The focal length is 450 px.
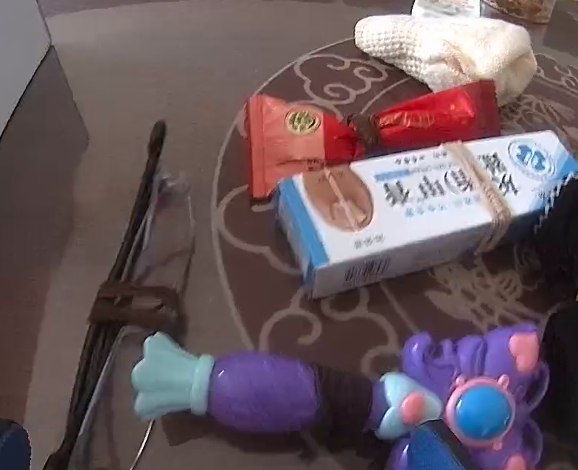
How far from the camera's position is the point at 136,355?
14.4cm

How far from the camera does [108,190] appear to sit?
190mm

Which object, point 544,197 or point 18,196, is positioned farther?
point 18,196

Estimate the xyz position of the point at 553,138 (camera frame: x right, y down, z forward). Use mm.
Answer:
(127, -49, 188)

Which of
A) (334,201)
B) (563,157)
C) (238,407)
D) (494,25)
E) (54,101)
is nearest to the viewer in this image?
(238,407)

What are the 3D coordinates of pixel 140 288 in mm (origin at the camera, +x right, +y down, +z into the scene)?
(-49, 18, 145)

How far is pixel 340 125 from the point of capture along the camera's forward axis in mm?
178

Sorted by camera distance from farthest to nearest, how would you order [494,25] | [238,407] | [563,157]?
[494,25] → [563,157] → [238,407]

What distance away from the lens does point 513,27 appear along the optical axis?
0.20 meters

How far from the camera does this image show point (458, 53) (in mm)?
205

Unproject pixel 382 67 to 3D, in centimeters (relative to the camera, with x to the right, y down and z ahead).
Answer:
(5.7, -10.0, 25.4)

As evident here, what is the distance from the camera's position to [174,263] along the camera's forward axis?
0.551 ft

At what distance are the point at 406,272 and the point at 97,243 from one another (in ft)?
0.40

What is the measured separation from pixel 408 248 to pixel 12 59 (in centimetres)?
24.3

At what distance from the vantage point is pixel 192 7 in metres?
0.30

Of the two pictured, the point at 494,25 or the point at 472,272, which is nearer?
the point at 472,272

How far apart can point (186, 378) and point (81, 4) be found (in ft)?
1.14

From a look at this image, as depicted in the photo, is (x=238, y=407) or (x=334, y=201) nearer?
(x=238, y=407)

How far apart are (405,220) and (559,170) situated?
0.09m

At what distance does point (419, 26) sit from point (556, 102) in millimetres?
111

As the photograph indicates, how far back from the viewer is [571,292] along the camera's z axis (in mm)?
166

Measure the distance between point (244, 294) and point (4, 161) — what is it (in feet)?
0.50

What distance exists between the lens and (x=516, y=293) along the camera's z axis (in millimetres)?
166
